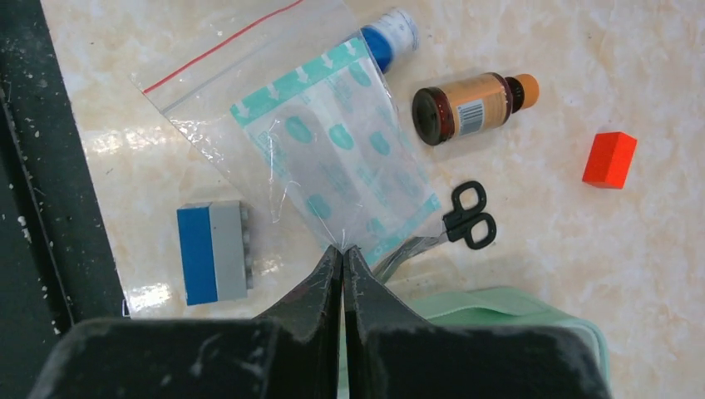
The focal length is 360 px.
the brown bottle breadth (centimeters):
4.0
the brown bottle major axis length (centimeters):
10.5
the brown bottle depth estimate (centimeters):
26.1
